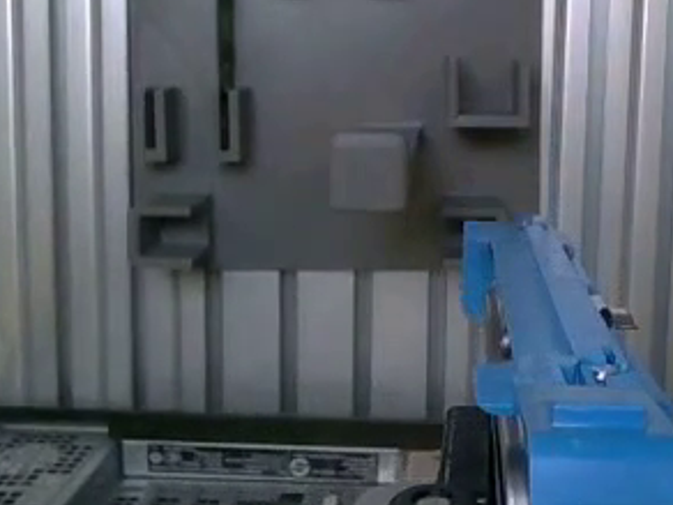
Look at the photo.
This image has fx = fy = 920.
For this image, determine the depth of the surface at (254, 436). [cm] About 48.8 cm.
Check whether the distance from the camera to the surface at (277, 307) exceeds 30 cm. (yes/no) Yes.
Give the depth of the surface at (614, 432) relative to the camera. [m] About 0.119 m.
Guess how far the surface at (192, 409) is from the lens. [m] About 0.501 m.
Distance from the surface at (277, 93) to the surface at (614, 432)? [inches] About 14.4 in.
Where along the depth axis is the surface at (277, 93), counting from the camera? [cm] About 46.3 cm.
